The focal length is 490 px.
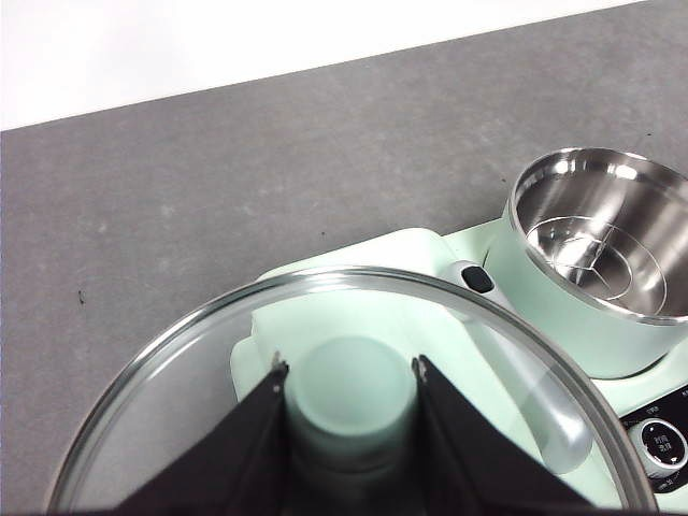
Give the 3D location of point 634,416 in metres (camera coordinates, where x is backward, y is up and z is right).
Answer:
(-0.337, -0.109, 0.194)

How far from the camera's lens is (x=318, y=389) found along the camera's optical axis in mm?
104

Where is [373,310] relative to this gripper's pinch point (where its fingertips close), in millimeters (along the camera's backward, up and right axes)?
(-69, 9, 7)

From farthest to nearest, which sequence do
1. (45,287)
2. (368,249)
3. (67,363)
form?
(45,287) > (67,363) > (368,249)

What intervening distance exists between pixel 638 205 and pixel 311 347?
1.216 feet

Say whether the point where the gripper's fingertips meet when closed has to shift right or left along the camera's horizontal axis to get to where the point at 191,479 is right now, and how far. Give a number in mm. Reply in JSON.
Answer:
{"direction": "left", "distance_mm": 25}

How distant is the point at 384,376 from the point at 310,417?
19mm

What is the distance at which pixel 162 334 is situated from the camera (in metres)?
0.164

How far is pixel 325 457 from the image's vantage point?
10.0 cm

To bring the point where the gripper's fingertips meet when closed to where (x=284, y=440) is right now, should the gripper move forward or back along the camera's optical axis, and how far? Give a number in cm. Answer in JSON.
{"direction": "back", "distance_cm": 2.4}

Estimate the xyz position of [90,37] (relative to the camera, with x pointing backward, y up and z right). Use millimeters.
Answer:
(-540, 244, -288)

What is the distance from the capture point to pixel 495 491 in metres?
0.069

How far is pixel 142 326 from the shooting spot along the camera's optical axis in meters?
0.430

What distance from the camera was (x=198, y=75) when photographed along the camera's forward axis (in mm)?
627

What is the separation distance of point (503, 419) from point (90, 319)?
378mm

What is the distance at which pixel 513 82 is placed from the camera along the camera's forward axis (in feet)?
2.247

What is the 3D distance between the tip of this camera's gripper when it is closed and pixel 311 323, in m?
0.066

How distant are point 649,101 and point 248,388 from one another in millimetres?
722

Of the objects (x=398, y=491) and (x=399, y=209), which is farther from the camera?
(x=399, y=209)

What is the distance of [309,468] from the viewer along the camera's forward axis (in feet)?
0.341

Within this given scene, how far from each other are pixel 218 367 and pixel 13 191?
480 millimetres

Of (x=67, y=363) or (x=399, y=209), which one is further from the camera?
(x=399, y=209)

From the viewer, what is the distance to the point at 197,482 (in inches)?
2.87

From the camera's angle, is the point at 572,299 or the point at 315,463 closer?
the point at 315,463

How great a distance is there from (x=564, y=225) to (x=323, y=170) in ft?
0.893

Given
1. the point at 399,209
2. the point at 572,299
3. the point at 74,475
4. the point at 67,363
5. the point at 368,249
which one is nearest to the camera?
the point at 74,475

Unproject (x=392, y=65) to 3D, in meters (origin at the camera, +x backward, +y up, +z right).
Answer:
(-0.699, 0.276, 0.058)
